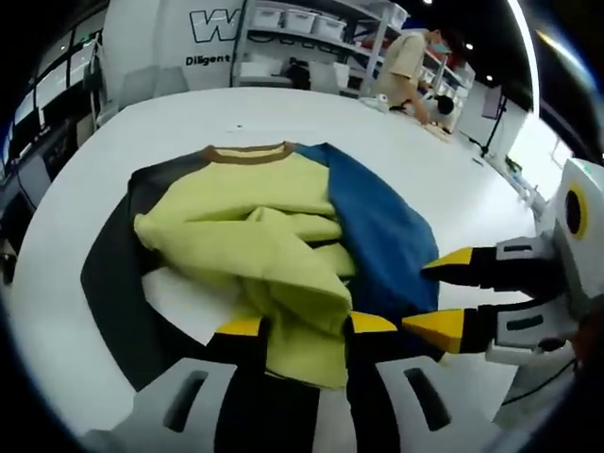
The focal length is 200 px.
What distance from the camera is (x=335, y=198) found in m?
0.187

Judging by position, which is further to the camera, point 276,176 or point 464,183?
point 464,183

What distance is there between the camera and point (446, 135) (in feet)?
3.655

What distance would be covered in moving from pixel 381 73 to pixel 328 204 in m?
1.411

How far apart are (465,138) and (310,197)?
6.989 feet

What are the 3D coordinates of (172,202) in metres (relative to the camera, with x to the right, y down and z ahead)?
(-0.137, -0.025, 0.171)

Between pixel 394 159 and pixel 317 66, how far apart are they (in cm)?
154.2

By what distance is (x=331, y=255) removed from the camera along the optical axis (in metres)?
0.154

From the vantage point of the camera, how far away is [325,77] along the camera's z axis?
1.403 metres

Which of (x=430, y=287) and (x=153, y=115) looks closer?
(x=430, y=287)

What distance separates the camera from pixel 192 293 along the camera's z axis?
0.121 m

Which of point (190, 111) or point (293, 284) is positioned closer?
point (293, 284)

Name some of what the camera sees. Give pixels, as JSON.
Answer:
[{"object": "shirt", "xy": [109, 283]}, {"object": "person", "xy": [406, 66]}, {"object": "white table", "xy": [397, 124]}]

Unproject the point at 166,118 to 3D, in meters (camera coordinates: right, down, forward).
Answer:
(-0.352, -0.272, 0.358)

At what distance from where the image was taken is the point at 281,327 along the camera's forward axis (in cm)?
11.6

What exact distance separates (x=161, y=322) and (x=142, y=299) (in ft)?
0.073

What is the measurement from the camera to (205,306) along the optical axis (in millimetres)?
118

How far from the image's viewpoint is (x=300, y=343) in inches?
4.44
